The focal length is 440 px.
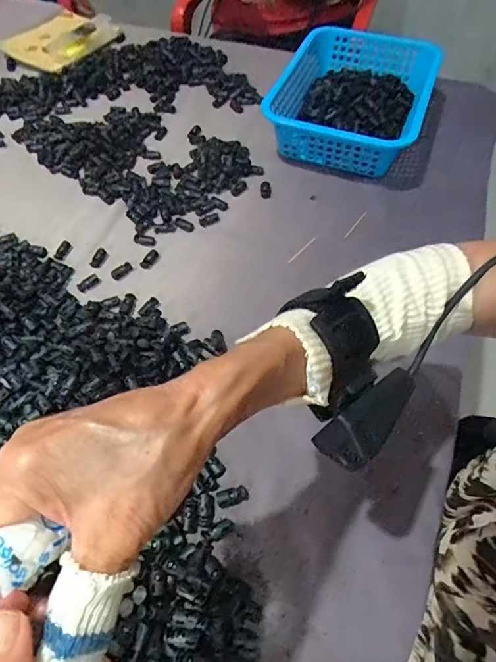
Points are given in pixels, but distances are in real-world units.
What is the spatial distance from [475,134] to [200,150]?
2.205 feet

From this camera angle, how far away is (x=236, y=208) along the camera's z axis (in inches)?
24.28

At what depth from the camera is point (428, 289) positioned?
0.274 meters

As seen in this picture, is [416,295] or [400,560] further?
[400,560]

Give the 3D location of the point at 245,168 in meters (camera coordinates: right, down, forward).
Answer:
(-0.003, -0.243, 0.656)

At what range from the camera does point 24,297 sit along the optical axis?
51.8 cm

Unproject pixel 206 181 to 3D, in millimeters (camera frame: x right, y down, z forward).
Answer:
(-61, -219, 641)

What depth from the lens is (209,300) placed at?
54.7 centimetres

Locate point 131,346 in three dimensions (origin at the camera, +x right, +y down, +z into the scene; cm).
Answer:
(-12.3, 1.6, 46.3)

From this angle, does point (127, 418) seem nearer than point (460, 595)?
Yes

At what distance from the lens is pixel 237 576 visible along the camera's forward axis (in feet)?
1.229

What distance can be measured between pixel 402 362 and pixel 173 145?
56.4cm

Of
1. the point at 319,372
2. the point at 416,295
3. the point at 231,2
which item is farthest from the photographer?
the point at 231,2

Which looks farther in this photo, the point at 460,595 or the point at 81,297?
the point at 81,297

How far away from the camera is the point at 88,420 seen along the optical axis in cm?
17.3

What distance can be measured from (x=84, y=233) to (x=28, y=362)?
0.682 feet

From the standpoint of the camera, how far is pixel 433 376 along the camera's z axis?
0.463m

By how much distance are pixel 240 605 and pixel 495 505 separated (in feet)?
0.725

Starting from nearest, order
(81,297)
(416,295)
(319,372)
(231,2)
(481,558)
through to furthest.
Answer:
(319,372) → (416,295) → (481,558) → (81,297) → (231,2)

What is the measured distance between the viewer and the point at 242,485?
41.4 cm

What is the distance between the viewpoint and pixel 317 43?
2.506ft

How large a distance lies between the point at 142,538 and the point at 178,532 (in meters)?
0.248

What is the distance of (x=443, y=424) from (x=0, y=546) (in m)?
0.404
